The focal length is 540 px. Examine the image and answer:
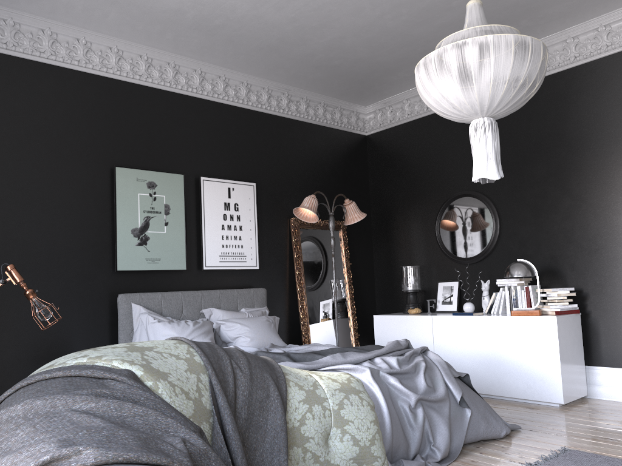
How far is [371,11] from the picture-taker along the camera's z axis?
520 cm

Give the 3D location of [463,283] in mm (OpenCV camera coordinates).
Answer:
(1805, 467, 6389)

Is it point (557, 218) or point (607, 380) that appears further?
point (557, 218)

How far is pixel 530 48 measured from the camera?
9.76ft

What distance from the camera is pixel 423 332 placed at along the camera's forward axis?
6.43 m

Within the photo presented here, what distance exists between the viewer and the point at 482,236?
6.57 metres

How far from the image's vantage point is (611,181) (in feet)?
18.1

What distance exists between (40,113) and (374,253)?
4.71 m

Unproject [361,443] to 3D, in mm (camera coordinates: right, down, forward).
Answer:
(159, 634, 1710)

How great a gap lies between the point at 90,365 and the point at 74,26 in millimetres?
5118

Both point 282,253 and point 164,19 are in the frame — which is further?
point 282,253

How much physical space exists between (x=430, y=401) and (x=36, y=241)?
12.2 ft

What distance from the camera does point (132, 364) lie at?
114 cm

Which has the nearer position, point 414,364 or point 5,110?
point 414,364

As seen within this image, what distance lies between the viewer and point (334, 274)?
6.45 meters

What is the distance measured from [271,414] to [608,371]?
16.9 ft

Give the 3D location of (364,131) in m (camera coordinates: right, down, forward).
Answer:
(0.79, -1.67, 8.05)

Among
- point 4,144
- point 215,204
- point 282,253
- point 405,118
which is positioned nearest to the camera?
point 4,144

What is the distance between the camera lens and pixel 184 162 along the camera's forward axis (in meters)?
6.02

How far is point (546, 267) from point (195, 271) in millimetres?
3901

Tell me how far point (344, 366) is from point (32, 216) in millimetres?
3204

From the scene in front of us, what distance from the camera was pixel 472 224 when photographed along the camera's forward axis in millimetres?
6676

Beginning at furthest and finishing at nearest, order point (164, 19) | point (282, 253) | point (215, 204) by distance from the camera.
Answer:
point (282, 253), point (215, 204), point (164, 19)
